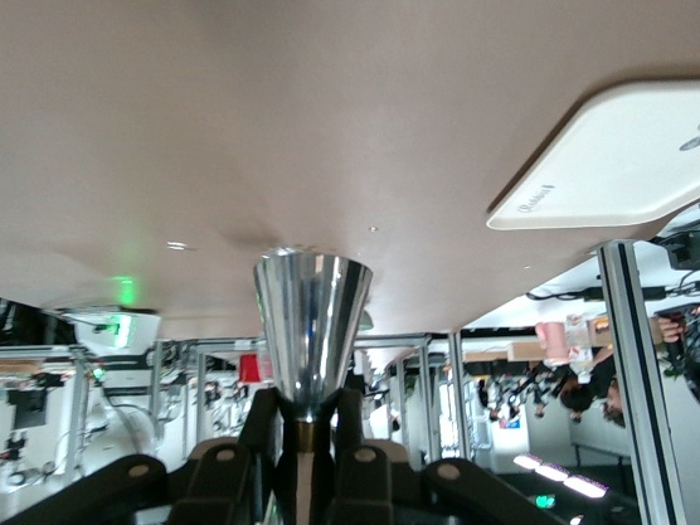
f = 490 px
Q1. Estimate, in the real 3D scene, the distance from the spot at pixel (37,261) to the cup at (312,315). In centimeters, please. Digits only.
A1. 77.7

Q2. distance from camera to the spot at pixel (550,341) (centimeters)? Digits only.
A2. 189.1

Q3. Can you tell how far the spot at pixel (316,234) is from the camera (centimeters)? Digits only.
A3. 68.1

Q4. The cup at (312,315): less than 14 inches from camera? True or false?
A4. True

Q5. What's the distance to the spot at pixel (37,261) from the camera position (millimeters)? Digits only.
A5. 751

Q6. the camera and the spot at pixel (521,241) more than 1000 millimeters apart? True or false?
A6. False

